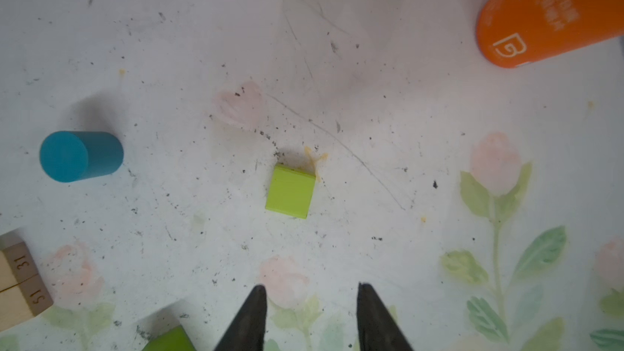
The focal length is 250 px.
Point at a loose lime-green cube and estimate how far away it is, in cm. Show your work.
Pixel: (290, 192)
Endpoints: (269, 186), (312, 197)
Apparent span = √((312 - 269)² + (197 - 186)²) = 44 px
Real span ≈ 3.0 cm
Distance = focal length × real span / apparent span = 250 × 3.0 / 44 = 17.0 cm
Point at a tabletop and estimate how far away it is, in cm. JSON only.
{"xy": [193, 34], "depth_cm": 18.0}
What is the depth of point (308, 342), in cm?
20.0
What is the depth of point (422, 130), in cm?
19.1
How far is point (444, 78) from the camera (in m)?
0.19
